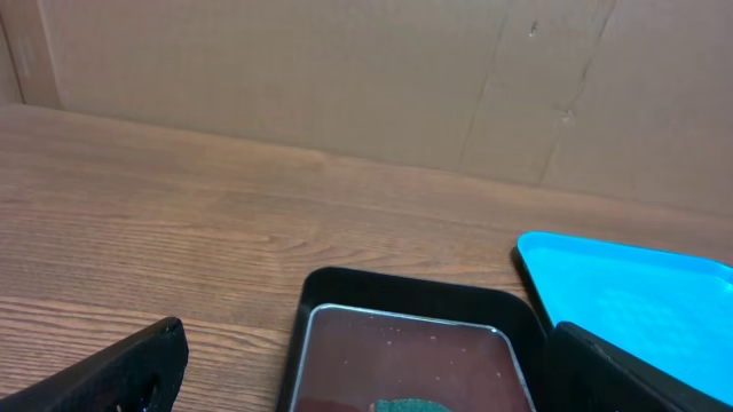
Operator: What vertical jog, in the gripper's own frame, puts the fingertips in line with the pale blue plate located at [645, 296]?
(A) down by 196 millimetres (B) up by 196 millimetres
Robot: (A) down by 196 millimetres
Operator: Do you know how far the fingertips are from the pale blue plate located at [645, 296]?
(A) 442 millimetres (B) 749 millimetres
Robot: (A) 442 millimetres
